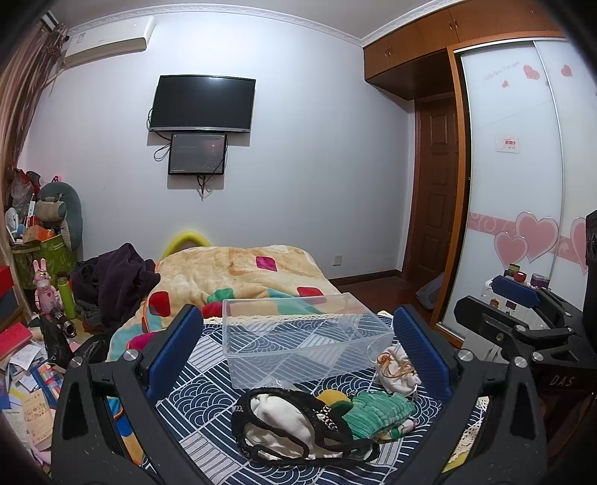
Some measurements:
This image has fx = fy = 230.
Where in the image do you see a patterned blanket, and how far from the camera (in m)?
[239, 276], 0.80 metres

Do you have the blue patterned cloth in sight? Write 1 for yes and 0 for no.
1

